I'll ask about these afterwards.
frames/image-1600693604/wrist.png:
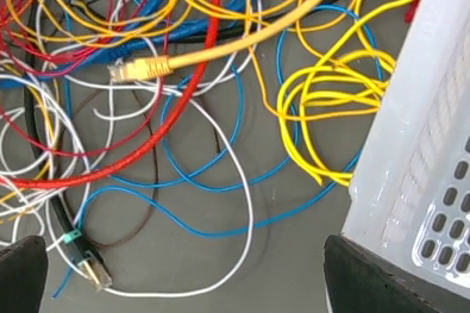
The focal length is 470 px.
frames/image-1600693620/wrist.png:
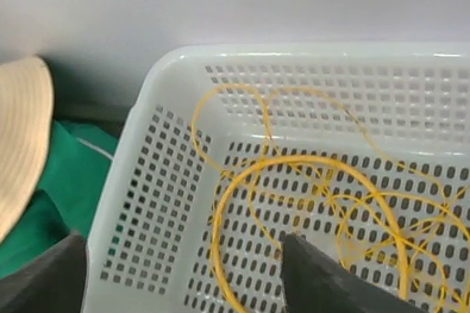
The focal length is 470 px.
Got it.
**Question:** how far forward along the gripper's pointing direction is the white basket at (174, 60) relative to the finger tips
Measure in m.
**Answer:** 0.267 m

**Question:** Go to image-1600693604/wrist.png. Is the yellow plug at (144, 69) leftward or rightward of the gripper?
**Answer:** left

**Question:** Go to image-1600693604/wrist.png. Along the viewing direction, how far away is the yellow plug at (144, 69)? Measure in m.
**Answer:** 0.295 m

